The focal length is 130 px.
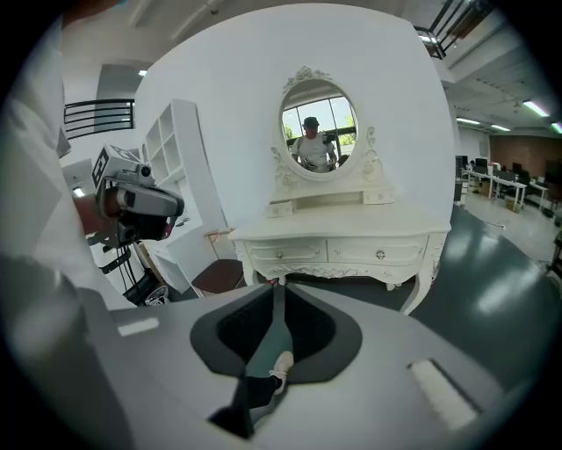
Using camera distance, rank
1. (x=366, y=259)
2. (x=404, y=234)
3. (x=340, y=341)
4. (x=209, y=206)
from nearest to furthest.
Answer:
(x=340, y=341) < (x=404, y=234) < (x=366, y=259) < (x=209, y=206)

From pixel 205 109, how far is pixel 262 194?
3.242 ft

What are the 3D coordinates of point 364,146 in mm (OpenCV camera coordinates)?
(467, -431, 611)

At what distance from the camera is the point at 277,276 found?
0.650 metres

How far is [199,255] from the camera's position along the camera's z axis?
3.290 ft

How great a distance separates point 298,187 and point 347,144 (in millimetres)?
413

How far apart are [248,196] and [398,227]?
1.023 meters

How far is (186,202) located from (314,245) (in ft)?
5.330

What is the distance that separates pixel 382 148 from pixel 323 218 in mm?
545

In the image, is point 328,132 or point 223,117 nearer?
point 328,132

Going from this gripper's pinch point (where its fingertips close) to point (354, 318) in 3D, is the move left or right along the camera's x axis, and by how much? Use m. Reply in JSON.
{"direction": "right", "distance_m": 0.045}

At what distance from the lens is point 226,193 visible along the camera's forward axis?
1177 millimetres

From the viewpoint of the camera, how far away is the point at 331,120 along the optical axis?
66.4 cm

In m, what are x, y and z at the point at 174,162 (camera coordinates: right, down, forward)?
(-1.055, -0.600, 1.027)

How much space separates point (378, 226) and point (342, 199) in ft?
1.221

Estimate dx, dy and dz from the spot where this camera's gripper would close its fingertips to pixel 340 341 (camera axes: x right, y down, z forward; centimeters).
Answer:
(3.2, -0.3, -6.4)

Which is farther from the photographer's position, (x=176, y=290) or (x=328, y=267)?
(x=176, y=290)

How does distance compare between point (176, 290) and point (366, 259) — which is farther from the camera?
point (176, 290)

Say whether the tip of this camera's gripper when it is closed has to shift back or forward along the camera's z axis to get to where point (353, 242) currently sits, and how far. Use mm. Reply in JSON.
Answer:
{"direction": "forward", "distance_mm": 351}

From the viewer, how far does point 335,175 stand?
734mm

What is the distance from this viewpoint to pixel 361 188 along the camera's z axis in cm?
64.5

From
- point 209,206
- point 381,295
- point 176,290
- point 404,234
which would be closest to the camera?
point 404,234

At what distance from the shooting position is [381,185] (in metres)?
0.614

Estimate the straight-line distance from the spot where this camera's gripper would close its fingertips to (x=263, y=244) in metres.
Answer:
0.493

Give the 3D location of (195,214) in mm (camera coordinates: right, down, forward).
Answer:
(-1020, -108, 1408)

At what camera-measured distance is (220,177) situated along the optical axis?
1.126 m

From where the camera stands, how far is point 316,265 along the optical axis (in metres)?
0.565
